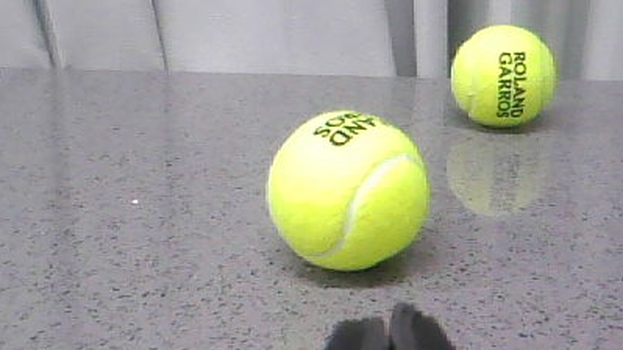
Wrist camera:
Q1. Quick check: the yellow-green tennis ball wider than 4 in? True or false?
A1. False

